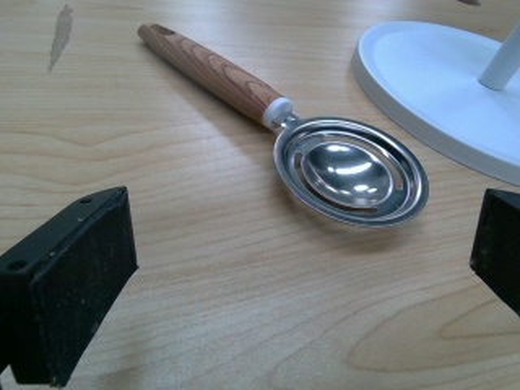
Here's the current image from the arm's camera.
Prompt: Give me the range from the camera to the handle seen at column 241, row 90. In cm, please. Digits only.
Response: 18.4

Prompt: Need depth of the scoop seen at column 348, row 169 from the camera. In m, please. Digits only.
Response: 0.165

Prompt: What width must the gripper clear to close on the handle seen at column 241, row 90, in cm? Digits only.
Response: 2.0

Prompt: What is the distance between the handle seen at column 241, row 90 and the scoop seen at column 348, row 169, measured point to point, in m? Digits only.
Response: 0.070

